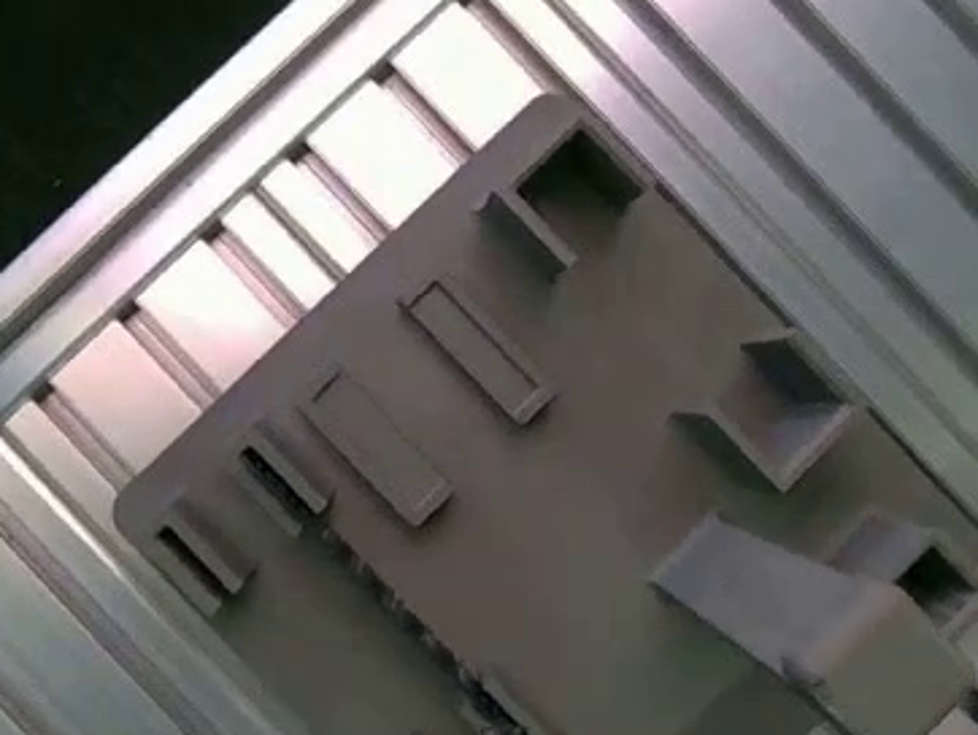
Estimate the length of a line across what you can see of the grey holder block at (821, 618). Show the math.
Actual size ~ 2.8 cm
Opposite edges: (778, 674), (855, 576)
Apparent size = sqrt((855 - 778)**2 + (674 - 576)**2) = 125 px
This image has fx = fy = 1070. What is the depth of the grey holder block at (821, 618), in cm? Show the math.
Depth = focal length * actual size / apparent size = 1070 * 2.8 / 125 = 24.0 cm
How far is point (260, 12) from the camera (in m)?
1.147
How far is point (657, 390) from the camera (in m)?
0.356
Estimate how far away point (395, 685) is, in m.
0.354
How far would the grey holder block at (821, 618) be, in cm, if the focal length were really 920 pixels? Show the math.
Depth = focal length * actual size / apparent size = 920 * 2.8 / 125 = 20.6 cm
